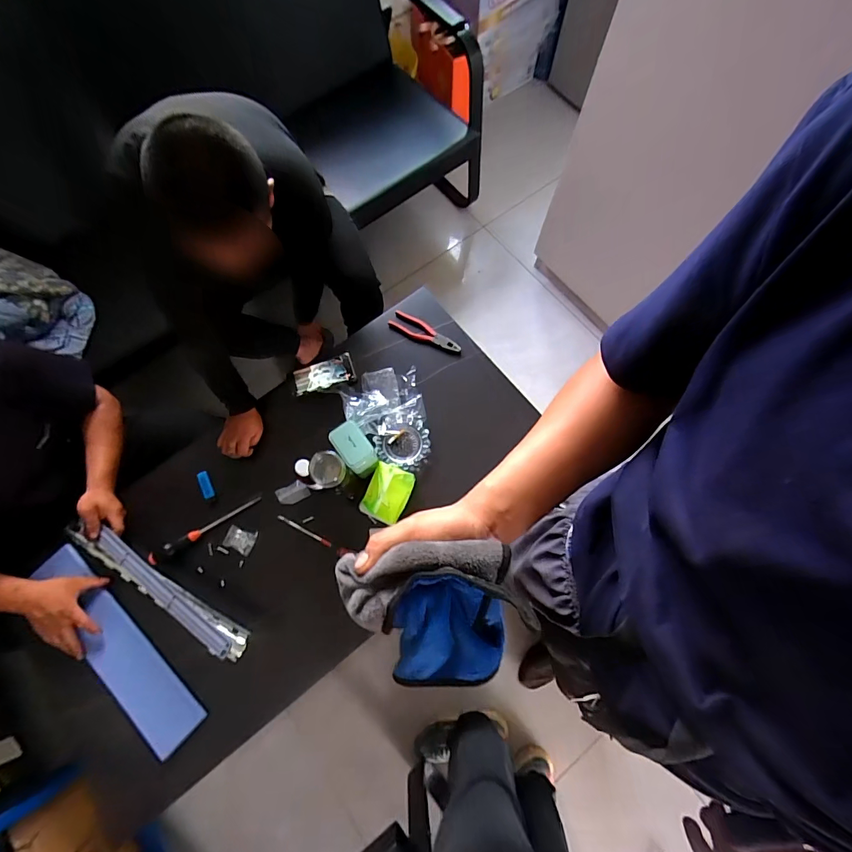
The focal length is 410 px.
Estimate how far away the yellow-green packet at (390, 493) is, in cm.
90.9
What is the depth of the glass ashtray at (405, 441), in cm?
97.2
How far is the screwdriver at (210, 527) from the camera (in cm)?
91.6
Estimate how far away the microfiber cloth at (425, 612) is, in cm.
35.0
